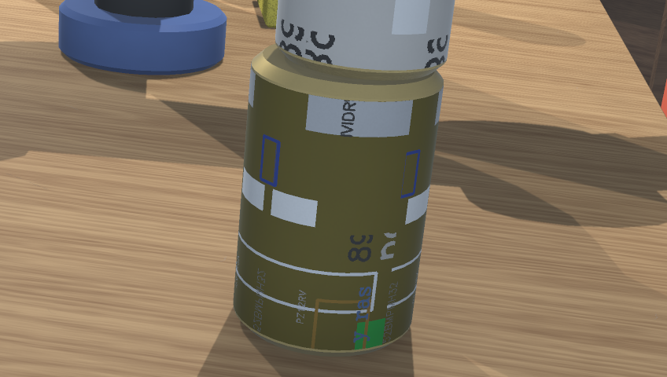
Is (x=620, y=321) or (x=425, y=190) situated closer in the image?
(x=425, y=190)

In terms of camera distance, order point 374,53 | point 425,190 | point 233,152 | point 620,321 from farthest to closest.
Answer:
point 233,152, point 620,321, point 425,190, point 374,53

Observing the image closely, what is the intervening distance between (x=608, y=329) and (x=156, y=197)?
0.233 m

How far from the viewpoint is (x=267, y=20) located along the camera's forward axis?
0.966 metres

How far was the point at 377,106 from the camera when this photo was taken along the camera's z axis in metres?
0.417

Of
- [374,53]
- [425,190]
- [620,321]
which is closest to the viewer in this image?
[374,53]

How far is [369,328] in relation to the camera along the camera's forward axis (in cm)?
45.1

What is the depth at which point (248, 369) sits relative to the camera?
440 mm

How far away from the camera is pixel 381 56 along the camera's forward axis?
0.417 metres

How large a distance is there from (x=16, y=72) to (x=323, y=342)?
409mm

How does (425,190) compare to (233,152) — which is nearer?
(425,190)

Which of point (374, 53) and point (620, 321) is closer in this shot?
point (374, 53)

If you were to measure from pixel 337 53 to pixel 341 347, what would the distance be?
0.114m

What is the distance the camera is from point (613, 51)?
1011mm

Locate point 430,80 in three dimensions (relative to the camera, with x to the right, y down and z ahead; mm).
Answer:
(36, -40, 435)

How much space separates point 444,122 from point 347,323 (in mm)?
337

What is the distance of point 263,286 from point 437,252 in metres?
0.136

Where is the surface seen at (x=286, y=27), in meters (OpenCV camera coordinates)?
(-0.017, -0.059, 0.430)

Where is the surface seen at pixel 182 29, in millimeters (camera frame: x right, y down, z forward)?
(-102, -108, 797)

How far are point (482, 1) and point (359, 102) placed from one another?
30.69 inches

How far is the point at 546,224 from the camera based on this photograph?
0.611 m

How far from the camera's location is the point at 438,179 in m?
0.660

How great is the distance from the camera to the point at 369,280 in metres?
0.443
